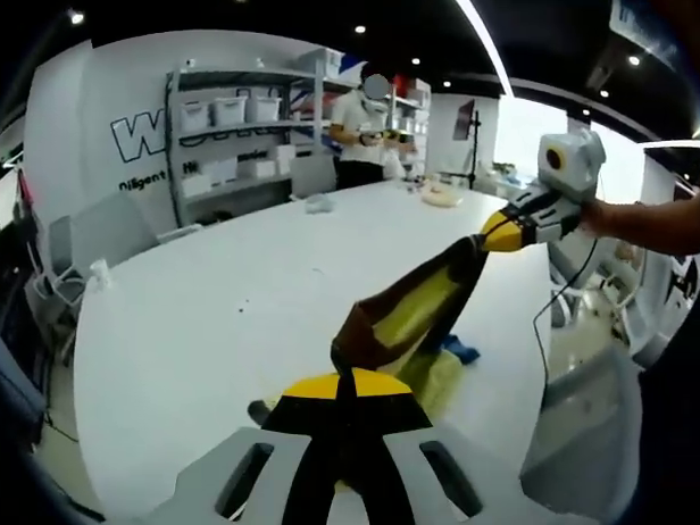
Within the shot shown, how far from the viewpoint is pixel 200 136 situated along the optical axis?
6.250ft

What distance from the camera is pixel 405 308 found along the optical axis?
0.508 ft

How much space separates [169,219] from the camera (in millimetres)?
1950

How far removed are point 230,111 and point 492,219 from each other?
2156mm

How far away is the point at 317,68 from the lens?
6.403 feet

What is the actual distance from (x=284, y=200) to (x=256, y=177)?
2.611 feet

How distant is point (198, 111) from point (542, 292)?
94.11 inches

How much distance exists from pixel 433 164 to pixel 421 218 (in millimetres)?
4342

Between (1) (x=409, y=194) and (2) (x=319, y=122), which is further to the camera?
(2) (x=319, y=122)

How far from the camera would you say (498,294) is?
1.773 ft

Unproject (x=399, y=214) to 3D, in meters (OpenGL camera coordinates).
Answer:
(0.225, 0.220, -1.072)

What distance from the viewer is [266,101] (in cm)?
176.9

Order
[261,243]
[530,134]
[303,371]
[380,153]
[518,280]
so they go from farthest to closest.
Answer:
1. [530,134]
2. [380,153]
3. [261,243]
4. [518,280]
5. [303,371]

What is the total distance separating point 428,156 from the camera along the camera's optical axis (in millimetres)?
4696

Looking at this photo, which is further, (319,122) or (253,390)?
(319,122)

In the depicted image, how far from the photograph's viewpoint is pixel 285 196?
2910mm

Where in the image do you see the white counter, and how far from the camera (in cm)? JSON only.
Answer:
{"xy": [210, 318], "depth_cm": 44.1}

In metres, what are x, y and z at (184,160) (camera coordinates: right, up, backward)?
(-1.683, 1.031, -1.874)

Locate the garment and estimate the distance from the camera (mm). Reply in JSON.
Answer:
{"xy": [421, 309], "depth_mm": 162}
